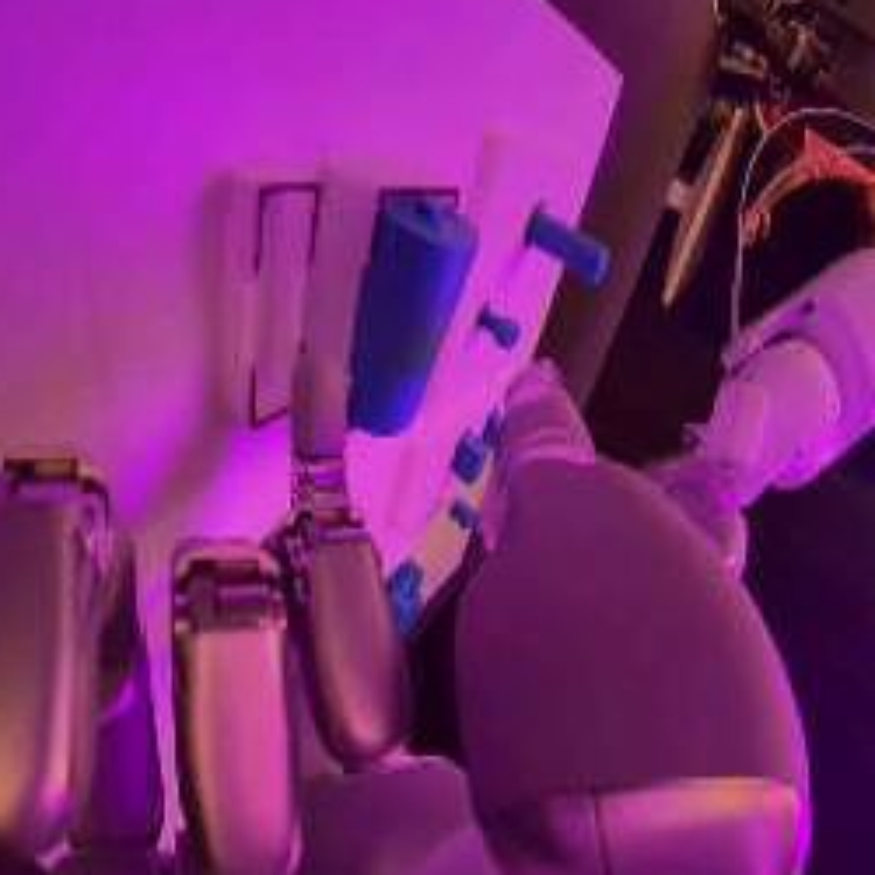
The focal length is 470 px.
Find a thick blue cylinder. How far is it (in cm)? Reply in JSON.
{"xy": [425, 250], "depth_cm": 12.3}
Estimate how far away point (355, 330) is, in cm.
14.3
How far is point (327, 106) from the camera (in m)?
0.106
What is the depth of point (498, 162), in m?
0.184
